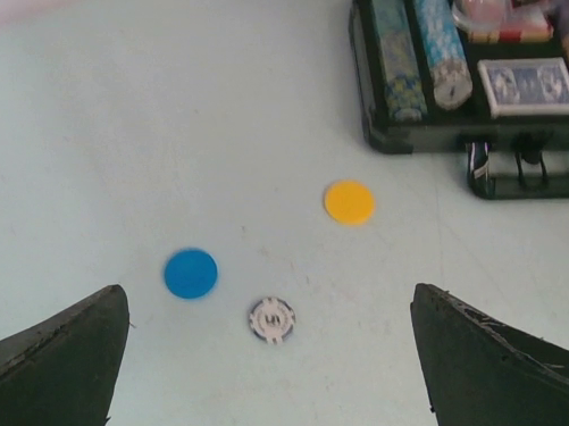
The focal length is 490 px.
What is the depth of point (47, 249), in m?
0.470
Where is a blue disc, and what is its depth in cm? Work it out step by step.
Pixel: (192, 267)
Edge pixels: (164, 273), (217, 273)
Size in the image = 217 − 164 = 53 px
Real size ≈ 5.0 cm
Depth = focal length × real size ÷ size in the image = 490 × 5.0 ÷ 53 = 46.2 cm
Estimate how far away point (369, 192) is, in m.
0.504
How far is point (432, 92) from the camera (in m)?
0.503
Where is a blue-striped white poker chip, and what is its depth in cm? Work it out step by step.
Pixel: (273, 315)
Edge pixels: (255, 304), (289, 334)
Size in the image = √((289 − 255)² + (334 − 304)²) = 45 px
Real size ≈ 4.1 cm
Depth = focal length × real size ÷ size in the image = 490 × 4.1 ÷ 45 = 44.6 cm
